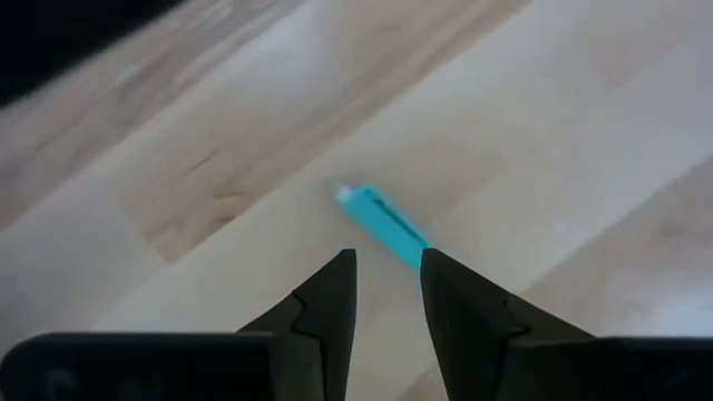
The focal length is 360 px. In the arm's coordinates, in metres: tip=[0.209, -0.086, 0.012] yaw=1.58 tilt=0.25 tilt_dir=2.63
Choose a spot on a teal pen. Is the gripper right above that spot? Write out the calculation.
Teal pen: pixel (383, 223)
Going straight down, the gripper lands at: (377, 245)
Offset right in the image ≈ 0.000 m
Offset up in the image ≈ 0.010 m
Image right, in the arm's axes = (cos(yaw), sin(yaw)) = (cos(1.58), sin(1.58)) = (-0.009, 1.000)
Image up, in the arm's axes = (-sin(yaw), cos(yaw)) = (-1.000, -0.009)
Move = offset right · image right + offset up · image up = 0.000 · (-0.009, 1.000) + 0.010 · (-1.000, -0.009) = (-0.010, 0.000) m
Target = tip + move = (0.209, -0.086) + (-0.010, 0.000) = (0.199, -0.086) m
Length of the move = √((-0.010)² + 0.000²) = 0.010 m
Lined up (within 0.02 m)? 0.010 < 0.02, so yes
